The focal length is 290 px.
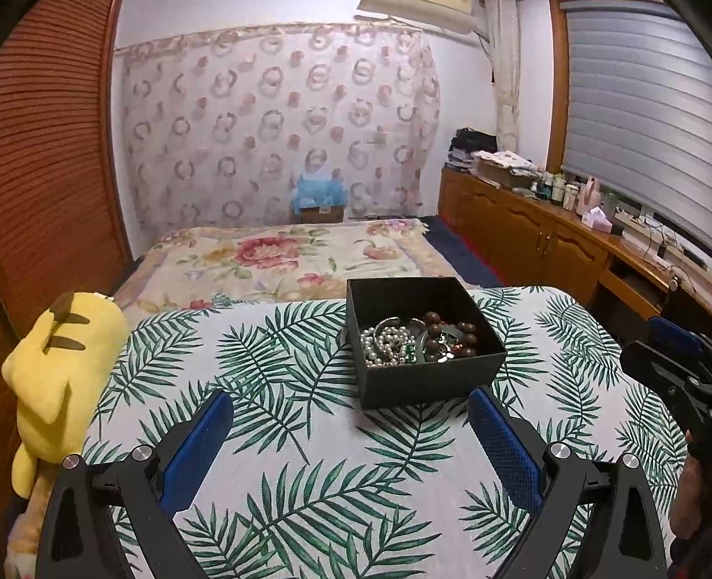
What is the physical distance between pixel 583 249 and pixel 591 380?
116.0cm

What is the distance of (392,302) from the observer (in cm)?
32.7

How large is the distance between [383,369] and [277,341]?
0.145 metres

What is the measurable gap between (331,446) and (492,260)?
1811 mm

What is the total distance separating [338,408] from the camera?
0.240m

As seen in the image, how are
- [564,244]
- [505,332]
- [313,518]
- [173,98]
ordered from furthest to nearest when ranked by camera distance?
[173,98] > [564,244] > [505,332] > [313,518]

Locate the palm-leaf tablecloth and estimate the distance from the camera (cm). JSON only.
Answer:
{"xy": [303, 460], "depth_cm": 19.5}

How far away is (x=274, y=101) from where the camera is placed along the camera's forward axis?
1640mm

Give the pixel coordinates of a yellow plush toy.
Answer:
(61, 379)

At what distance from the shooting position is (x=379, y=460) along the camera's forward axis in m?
0.198

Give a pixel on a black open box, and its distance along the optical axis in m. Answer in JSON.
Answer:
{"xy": [427, 381], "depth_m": 0.226}

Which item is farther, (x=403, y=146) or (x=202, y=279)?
(x=403, y=146)

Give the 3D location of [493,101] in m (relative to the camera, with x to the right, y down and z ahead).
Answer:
(1.143, -1.593, 1.879)

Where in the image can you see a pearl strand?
(385, 345)

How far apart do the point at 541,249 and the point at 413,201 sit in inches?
45.04

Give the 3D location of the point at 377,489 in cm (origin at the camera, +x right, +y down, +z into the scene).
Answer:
(1.6, 14.5, 17.7)

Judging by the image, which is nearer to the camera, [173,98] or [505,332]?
[505,332]

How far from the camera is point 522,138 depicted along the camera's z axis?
171.9 cm

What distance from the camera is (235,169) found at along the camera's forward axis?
180.3cm

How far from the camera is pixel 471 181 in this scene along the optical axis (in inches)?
72.97

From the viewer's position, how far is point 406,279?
0.320m
